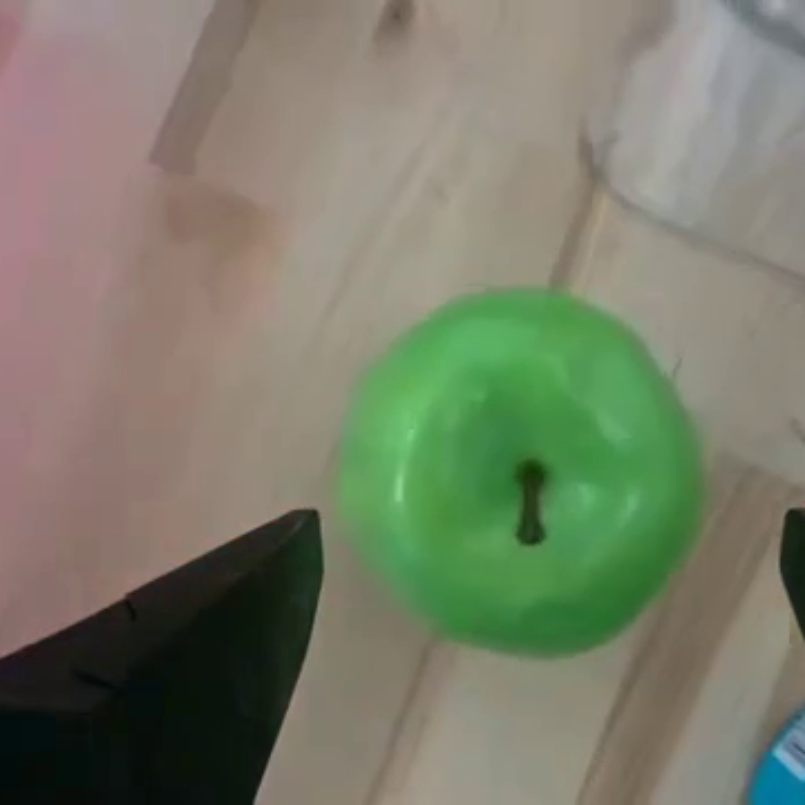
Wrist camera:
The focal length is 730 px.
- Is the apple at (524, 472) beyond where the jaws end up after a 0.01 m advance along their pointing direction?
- yes
